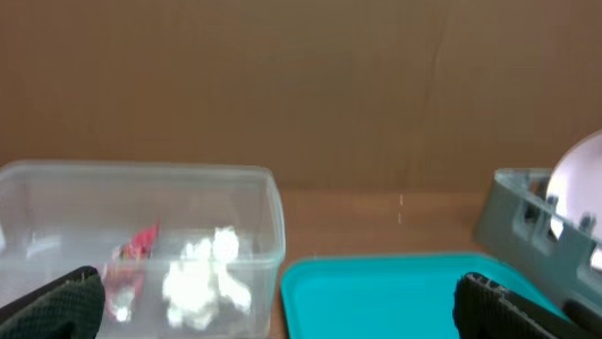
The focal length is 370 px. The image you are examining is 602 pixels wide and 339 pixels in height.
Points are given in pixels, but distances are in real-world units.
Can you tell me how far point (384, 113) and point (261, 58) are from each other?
232 mm

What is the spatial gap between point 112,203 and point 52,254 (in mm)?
90

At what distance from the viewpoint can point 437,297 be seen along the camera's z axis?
0.443m

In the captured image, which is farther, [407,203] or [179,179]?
[407,203]

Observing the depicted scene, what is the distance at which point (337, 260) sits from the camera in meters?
0.460

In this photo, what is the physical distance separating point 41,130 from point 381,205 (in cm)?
57.0

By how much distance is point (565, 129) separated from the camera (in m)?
0.717

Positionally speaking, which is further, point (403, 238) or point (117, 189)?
point (403, 238)

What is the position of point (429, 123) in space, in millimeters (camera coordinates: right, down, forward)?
(226, -83, 661)

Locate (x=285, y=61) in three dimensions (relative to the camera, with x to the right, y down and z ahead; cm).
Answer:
(-2.6, -17.0, 57.4)

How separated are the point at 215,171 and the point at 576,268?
43.1 cm

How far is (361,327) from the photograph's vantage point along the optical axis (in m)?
0.389

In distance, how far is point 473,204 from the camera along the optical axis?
0.694 meters

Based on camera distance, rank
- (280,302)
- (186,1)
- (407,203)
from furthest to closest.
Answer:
(407,203)
(186,1)
(280,302)

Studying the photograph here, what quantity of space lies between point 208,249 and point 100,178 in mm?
167

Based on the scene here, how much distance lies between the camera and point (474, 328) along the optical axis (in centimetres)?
9.0

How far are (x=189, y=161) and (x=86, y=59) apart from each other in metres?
0.219

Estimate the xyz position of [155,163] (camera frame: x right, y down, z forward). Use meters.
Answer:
(-0.246, -0.010, 0.611)

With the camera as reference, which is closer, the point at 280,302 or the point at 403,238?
the point at 280,302

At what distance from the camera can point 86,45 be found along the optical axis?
515 mm

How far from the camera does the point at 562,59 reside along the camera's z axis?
0.654 meters

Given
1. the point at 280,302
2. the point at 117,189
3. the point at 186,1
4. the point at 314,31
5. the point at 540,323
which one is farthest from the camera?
the point at 314,31

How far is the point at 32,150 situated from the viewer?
565 mm
